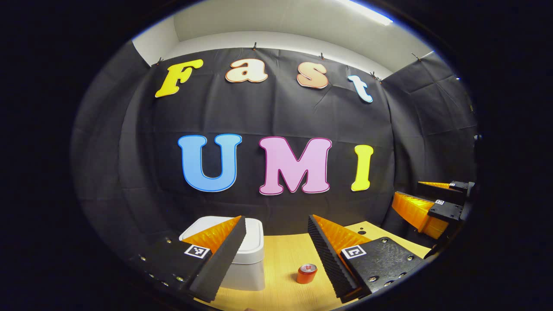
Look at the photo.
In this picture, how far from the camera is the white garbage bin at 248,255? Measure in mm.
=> 225 mm
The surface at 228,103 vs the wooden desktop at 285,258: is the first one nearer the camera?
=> no
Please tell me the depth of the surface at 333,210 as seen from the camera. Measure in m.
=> 0.680 m
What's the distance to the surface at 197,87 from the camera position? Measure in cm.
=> 59.0 cm
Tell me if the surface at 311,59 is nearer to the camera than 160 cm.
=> yes
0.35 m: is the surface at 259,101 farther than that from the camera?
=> yes
